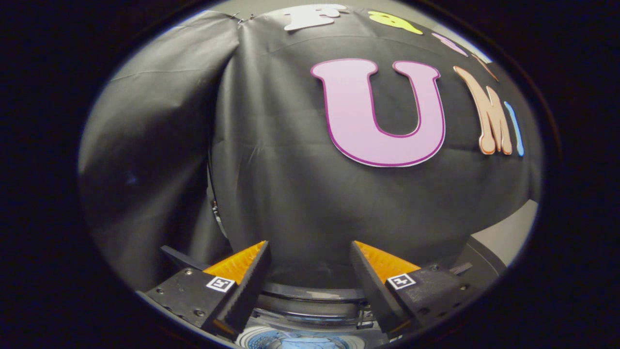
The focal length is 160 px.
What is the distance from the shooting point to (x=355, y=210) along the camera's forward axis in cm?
29.2

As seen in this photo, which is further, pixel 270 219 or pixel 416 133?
pixel 270 219

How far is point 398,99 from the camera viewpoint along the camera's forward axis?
0.23 meters

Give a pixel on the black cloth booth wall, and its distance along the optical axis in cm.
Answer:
(271, 184), 30.8 cm

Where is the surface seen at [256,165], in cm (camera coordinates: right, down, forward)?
(-11.5, -3.6, 30.1)

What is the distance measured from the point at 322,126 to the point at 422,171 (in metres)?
0.21

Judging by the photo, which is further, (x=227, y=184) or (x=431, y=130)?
(x=227, y=184)

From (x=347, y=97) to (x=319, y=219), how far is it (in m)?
0.28

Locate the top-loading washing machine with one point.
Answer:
(295, 341)

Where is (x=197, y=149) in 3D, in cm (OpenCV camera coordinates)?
(-26.2, -8.2, 27.9)

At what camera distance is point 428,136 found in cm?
23.3

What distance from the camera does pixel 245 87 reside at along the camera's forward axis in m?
0.27

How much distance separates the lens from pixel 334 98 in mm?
263

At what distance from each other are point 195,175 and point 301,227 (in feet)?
0.89

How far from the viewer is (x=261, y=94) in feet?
0.92

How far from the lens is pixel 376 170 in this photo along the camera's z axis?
27.6 centimetres

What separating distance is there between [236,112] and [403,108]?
0.34 meters

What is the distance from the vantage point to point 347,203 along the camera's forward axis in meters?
0.29
